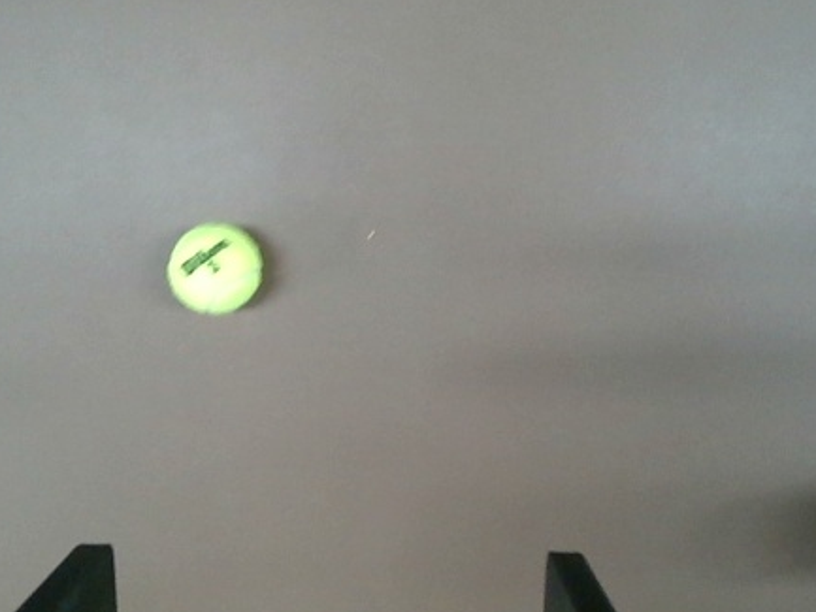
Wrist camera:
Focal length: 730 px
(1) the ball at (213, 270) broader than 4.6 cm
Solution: Yes.
